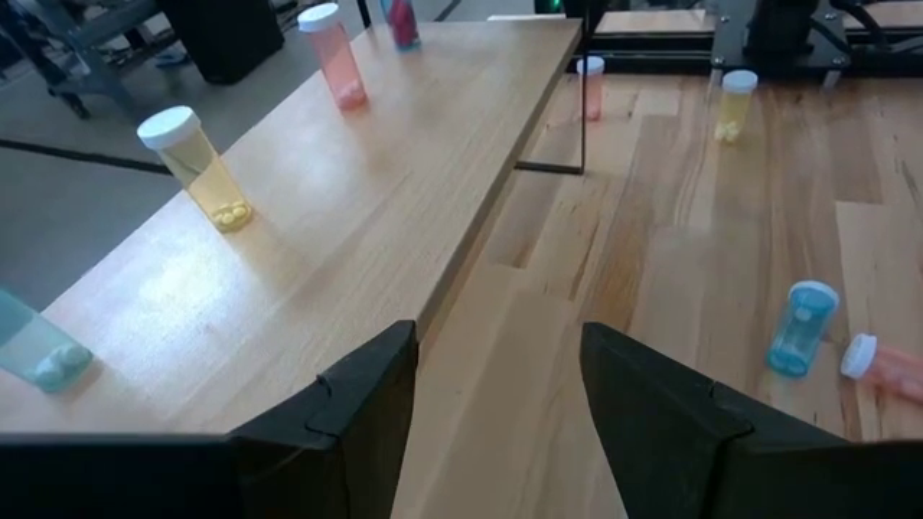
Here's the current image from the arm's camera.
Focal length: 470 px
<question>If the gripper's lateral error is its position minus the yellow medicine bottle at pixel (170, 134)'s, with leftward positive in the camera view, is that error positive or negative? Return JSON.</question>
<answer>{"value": "negative"}</answer>
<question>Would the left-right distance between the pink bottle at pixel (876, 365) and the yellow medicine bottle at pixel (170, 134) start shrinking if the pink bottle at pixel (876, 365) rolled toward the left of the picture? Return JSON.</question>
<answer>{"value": "yes"}</answer>
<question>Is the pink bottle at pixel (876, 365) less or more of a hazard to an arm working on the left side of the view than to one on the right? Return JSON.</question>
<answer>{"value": "less"}</answer>
